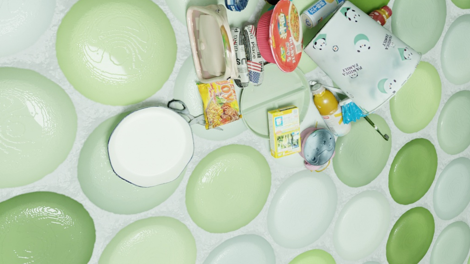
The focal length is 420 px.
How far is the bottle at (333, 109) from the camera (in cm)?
129.4
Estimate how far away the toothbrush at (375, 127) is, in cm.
144.0
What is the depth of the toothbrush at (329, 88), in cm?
131.8
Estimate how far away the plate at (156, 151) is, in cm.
104.1
